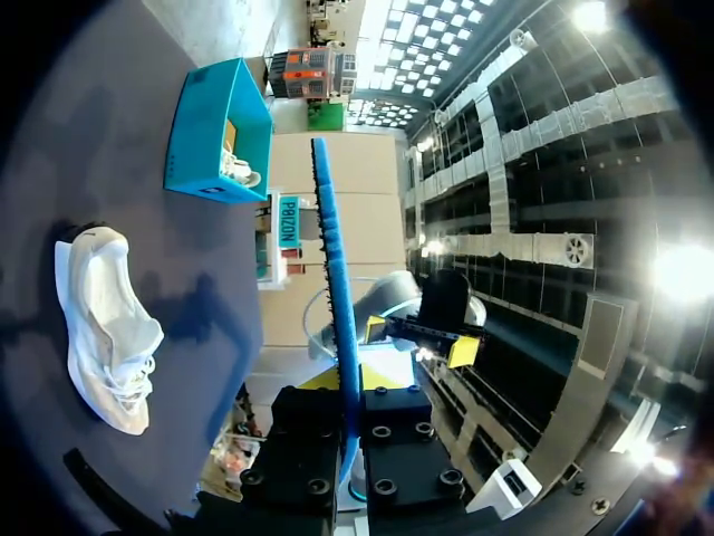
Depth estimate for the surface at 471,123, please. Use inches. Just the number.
189.1
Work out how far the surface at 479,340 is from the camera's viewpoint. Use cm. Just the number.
22.3
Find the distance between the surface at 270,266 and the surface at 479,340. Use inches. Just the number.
72.9
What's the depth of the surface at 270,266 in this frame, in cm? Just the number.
187.1
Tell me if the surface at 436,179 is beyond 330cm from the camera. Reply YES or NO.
YES.
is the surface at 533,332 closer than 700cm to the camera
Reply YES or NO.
YES.
